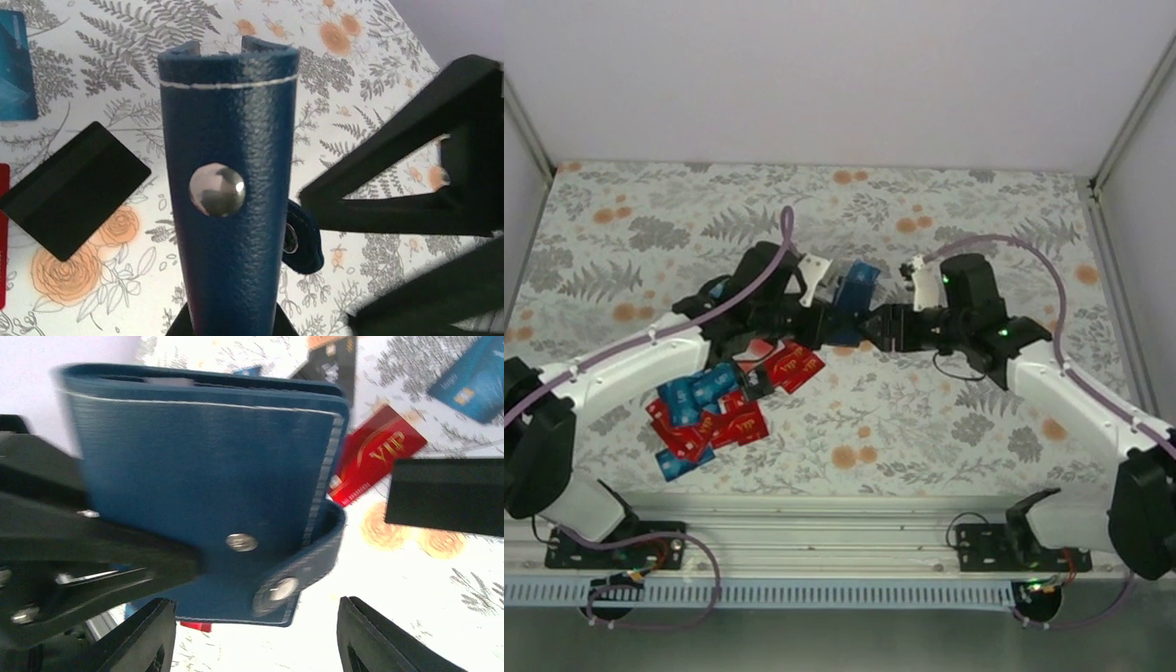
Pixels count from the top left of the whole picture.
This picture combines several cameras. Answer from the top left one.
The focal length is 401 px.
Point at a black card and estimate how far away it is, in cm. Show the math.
Position in the image: (74, 188)
Opposite edges: (28, 233), (119, 141)
Span in pixels = sqrt((119 - 28)^2 + (233 - 141)^2) = 129 px
Real span: about 8.4 cm
Distance from the camera = focal length * real span / span in pixels = 401 * 8.4 / 129 = 26.1 cm
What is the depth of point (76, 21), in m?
0.297
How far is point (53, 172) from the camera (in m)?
0.251
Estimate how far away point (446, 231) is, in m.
0.150
